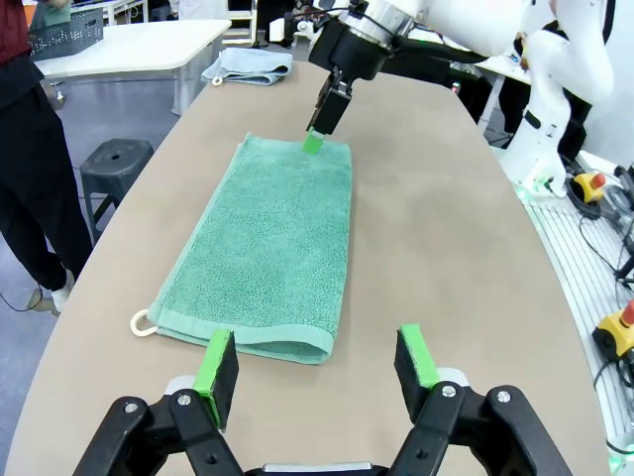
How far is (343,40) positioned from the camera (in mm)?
393

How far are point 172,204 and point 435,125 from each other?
53.2cm

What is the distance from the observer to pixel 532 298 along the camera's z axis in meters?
0.392

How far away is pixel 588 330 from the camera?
21.13 inches

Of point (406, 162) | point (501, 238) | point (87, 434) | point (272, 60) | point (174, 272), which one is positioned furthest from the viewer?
point (272, 60)

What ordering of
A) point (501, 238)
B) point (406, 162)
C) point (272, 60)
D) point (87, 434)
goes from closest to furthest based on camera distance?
point (87, 434) < point (501, 238) < point (406, 162) < point (272, 60)

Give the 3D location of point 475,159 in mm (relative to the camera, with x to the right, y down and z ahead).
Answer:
(299, -158, 611)

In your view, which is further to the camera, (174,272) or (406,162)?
(406,162)

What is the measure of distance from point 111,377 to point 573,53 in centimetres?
94.2

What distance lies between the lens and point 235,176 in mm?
481

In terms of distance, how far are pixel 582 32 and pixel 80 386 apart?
0.962m

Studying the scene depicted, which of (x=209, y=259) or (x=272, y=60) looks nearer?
(x=209, y=259)

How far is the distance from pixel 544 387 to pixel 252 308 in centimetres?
32.1

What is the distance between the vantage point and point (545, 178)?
77.6 cm

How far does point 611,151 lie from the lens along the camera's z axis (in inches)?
84.87

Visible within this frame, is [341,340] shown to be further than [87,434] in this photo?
Yes

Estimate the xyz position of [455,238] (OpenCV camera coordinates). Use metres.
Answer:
(0.184, -0.008, 0.450)

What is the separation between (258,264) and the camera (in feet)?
1.242

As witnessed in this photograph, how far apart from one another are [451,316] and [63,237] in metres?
0.984

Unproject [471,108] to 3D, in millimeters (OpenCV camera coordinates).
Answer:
(1012, -882, 2072)

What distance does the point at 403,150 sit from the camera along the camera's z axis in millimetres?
592

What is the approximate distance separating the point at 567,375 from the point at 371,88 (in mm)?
701

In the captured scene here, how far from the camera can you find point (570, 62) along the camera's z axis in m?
0.566
